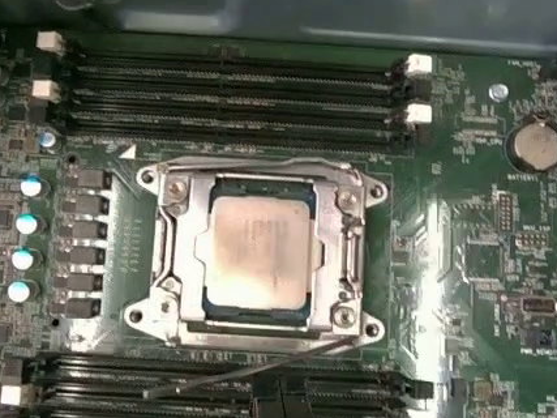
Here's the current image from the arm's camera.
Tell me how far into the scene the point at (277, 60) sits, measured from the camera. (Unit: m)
The camera is 0.217 metres from the point at (277, 60).
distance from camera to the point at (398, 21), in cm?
20.6 centimetres from the camera.
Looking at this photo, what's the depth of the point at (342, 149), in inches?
Roughly 8.5 inches.
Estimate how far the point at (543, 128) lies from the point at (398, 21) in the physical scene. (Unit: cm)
I'd say 7.6 centimetres.
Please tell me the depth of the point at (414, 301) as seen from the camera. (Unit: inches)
Roughly 8.4 inches from the viewpoint.
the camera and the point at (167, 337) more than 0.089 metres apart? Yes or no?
Yes.
